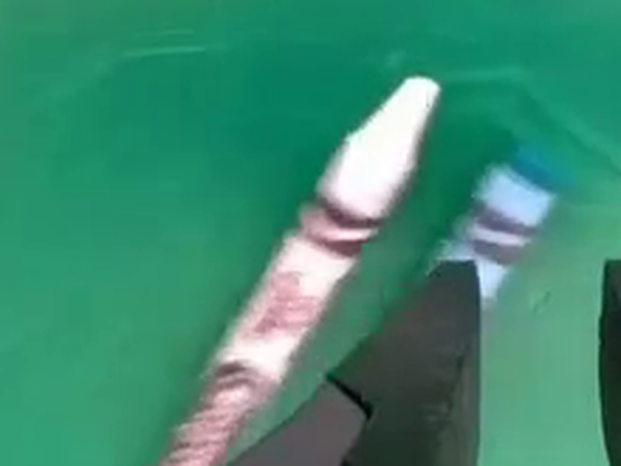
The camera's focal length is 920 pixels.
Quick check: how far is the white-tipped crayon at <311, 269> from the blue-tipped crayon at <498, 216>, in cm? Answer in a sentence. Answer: The white-tipped crayon at <311, 269> and the blue-tipped crayon at <498, 216> sit about 3 centimeters from each other.
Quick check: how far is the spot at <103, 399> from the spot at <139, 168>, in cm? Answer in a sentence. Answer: The spot at <103, 399> and the spot at <139, 168> sit about 4 centimeters from each other.
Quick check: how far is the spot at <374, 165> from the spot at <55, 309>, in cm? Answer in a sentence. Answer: The spot at <374, 165> and the spot at <55, 309> sit about 5 centimeters from each other.
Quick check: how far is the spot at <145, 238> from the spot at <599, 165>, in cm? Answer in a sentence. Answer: The spot at <145, 238> and the spot at <599, 165> sit about 6 centimeters from each other.
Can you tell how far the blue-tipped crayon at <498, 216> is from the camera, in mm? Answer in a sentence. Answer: The z-distance from the camera to the blue-tipped crayon at <498, 216> is 124 millimeters.
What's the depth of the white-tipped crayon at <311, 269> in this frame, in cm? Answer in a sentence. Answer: The estimated depth of the white-tipped crayon at <311, 269> from the camera is 13 centimeters.
